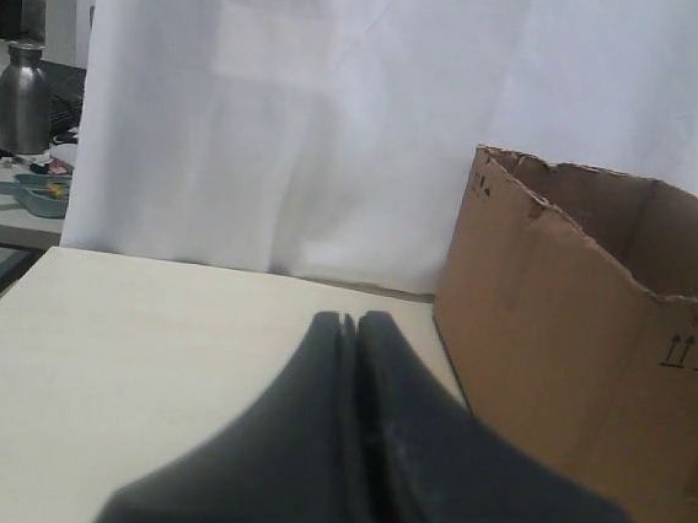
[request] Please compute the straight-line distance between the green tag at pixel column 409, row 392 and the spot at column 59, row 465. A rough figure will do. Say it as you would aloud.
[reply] Not in the image
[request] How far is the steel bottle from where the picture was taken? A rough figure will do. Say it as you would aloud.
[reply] Thirty-seven inches
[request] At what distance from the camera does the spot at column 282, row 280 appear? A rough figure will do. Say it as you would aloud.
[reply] Twenty-six inches
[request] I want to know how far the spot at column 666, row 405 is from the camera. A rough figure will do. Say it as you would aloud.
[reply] Thirteen inches
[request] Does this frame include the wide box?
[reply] Yes
